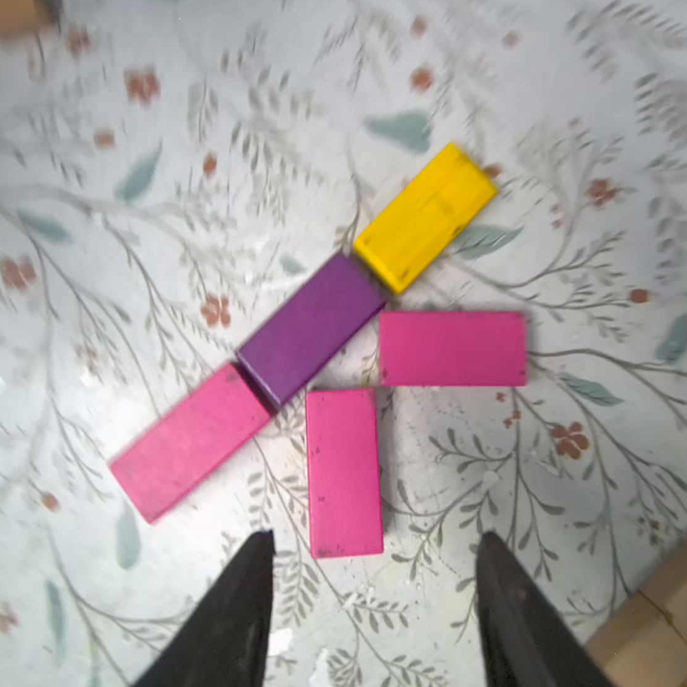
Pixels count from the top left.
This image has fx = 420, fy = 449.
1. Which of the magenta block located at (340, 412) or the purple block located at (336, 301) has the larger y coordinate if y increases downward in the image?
The magenta block
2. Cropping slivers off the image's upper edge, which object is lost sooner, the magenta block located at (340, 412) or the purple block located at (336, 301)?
The purple block
